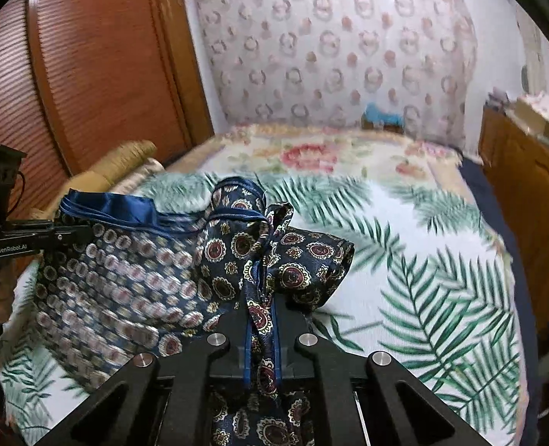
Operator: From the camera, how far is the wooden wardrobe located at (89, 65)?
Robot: 23.9 in
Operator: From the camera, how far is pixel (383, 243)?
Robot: 8.3 in
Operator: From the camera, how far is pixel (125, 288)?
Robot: 6.5 in
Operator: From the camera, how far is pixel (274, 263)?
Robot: 4.8 in
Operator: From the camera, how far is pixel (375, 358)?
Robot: 2.6 in
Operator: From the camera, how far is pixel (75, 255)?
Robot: 7.1 in
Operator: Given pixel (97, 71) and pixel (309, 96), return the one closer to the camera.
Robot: pixel (97, 71)
